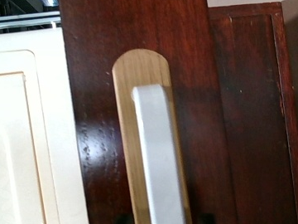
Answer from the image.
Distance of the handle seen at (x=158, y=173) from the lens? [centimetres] 13.7 cm
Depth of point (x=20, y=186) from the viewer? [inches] 11.8 in
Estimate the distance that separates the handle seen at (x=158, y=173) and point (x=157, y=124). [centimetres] 2.1 cm
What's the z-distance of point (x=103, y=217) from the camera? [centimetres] 17.6 cm
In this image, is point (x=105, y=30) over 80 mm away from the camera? yes
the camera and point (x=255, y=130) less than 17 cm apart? no
